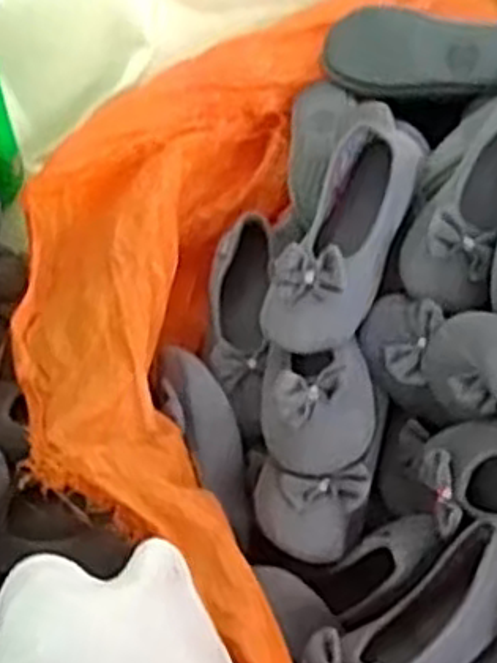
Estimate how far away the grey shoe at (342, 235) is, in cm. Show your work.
Edge pixels: (402, 123), (288, 352)
Actual size across the line of sight ≈ 23.1 cm
Size in pixels = √((402 - 288)² + (352 - 123)²) = 256 px
Focal length ≈ 970 px
Distance from the camera = focal length × actual size / size in pixels = 970 × 23.1 / 256 = 87.5 cm
